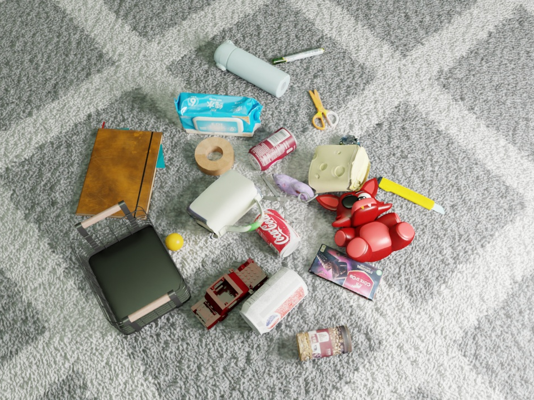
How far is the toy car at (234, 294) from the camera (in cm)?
107.6
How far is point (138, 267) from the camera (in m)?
0.992
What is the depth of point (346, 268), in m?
1.115
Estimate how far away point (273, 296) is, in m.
1.022
